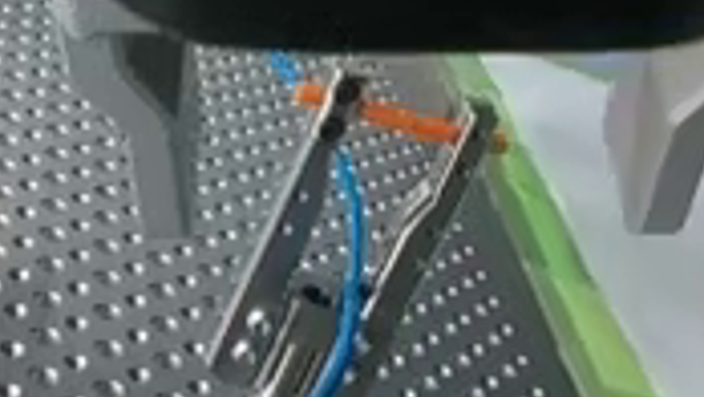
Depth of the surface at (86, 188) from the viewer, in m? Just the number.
0.475
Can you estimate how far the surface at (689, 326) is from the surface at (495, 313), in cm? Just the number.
12.9
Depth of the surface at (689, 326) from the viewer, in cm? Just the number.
59.9
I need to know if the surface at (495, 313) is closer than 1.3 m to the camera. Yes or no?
Yes.
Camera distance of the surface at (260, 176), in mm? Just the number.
545
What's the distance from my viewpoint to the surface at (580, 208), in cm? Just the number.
66.6
